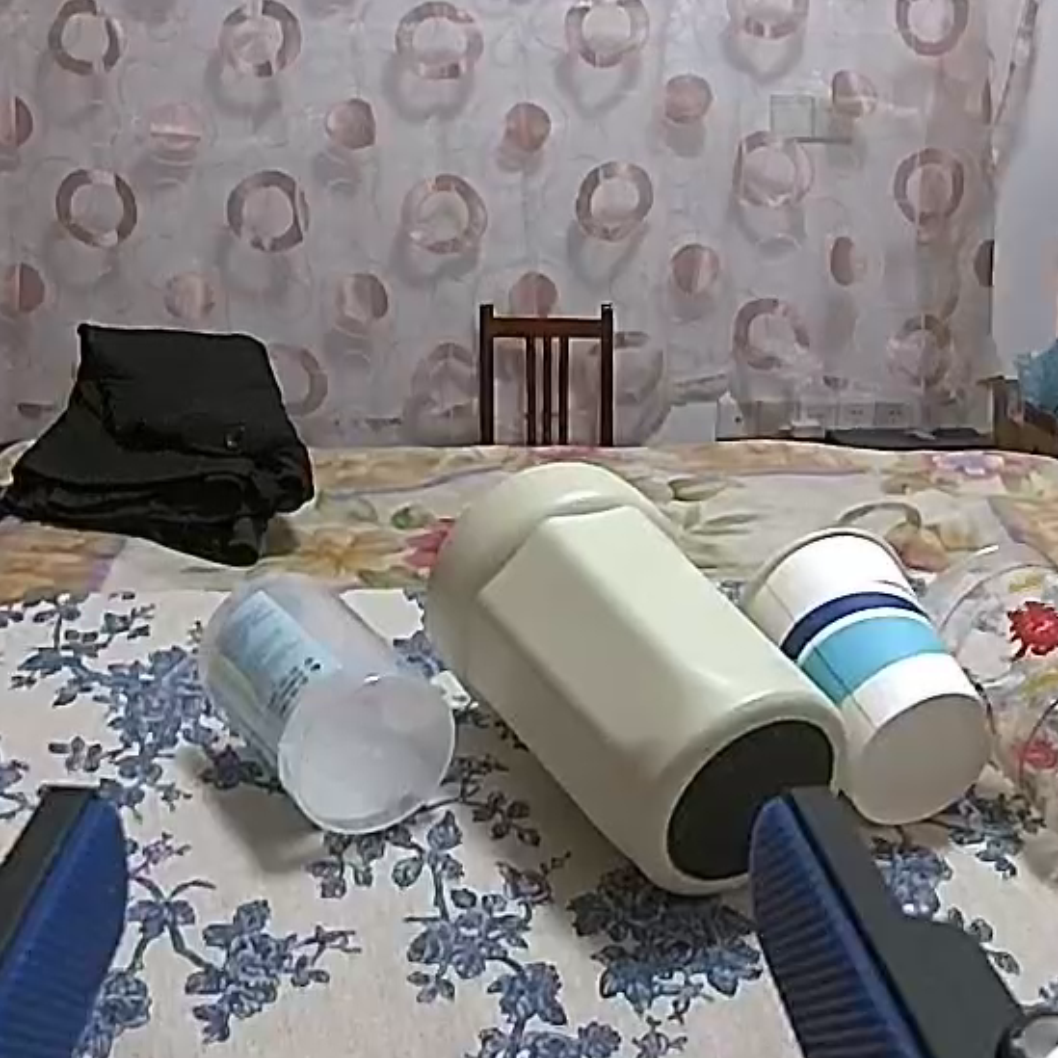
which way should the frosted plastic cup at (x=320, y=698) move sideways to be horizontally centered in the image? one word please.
right

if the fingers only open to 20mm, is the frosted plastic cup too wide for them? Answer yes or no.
yes

